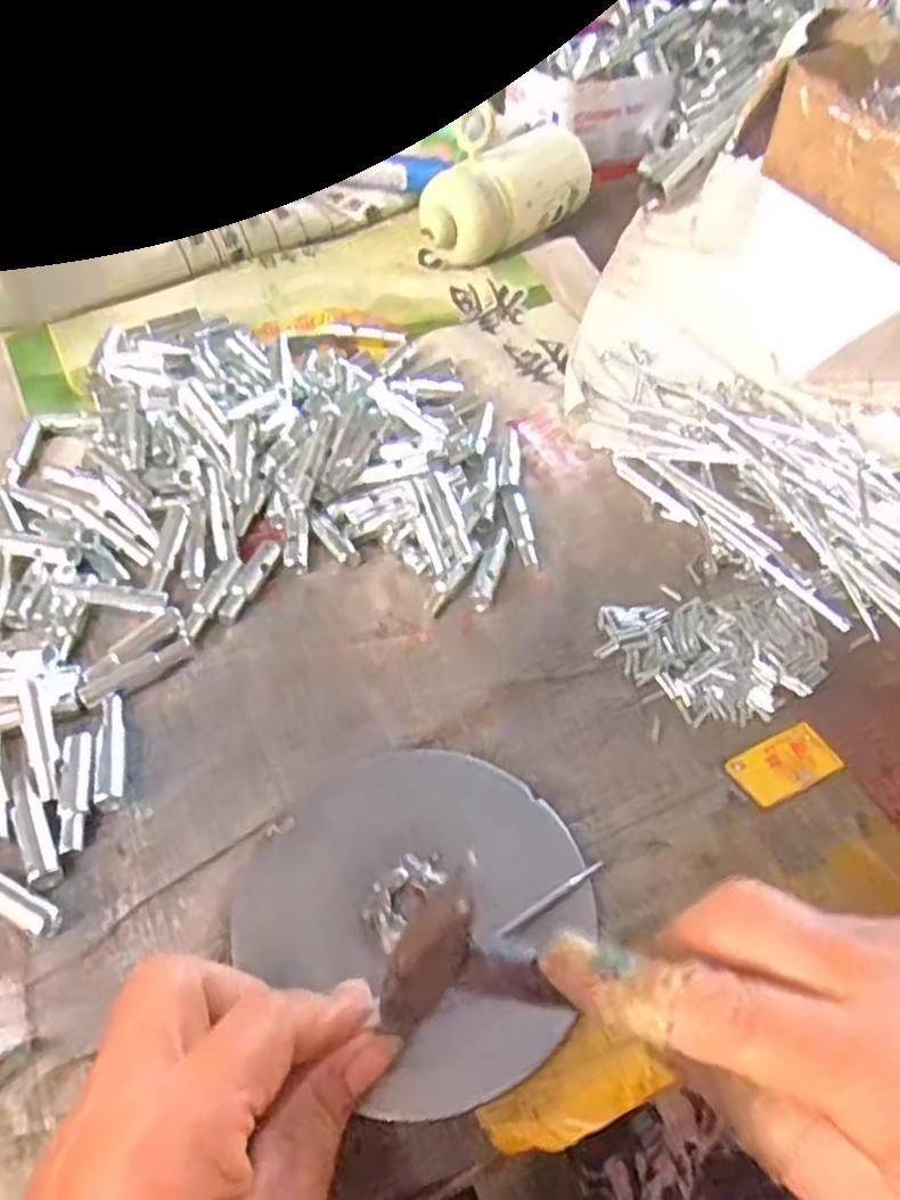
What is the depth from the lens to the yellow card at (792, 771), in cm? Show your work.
Edge pixels: (740, 789), (827, 743)
Actual size parallel to the image plane ≈ 4.1 cm
Size in the image = sqrt((827 - 740)^2 + (789 - 743)^2) = 98 px
Focal length ≈ 820 px
Depth = focal length * actual size / size in the image = 820 * 4.1 / 98 = 34.3 cm
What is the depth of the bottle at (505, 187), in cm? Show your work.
Edge pixels: (423, 234), (587, 151)
Actual size parallel to the image plane ≈ 13.9 cm
Size in the image = sqrt((587 - 423)^2 + (234 - 151)^2) = 184 px
Depth = focal length * actual size / size in the image = 820 * 13.9 / 184 = 61.9 cm
